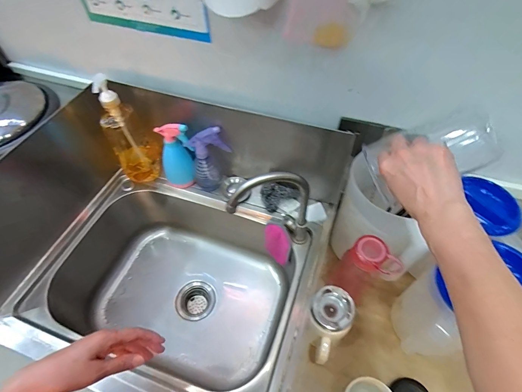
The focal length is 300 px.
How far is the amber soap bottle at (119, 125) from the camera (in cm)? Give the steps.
Edges: (101, 73), (154, 180)
Real span ~ 29.8 cm
Apparent span = sqrt((154 - 101)**2 + (180 - 73)**2) = 119 px
Distance = focal length * real span / apparent span = 300 * 29.8 / 119 = 75.1 cm
